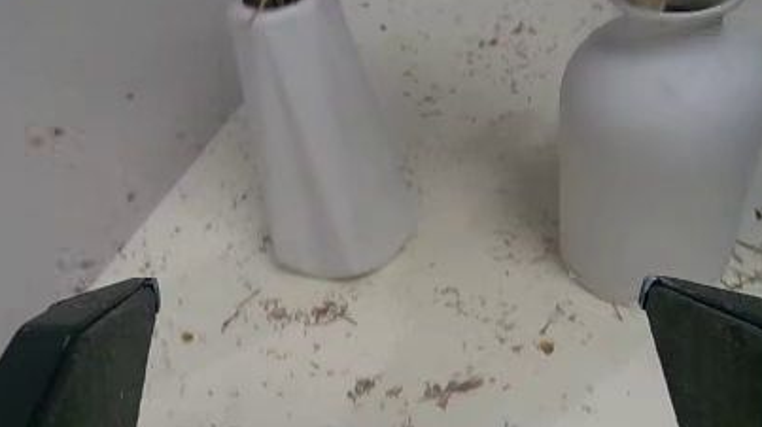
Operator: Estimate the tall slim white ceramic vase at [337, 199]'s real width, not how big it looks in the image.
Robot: Best guess: 60 millimeters.
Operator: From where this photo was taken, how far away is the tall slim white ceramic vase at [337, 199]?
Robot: Close to 335 millimeters.
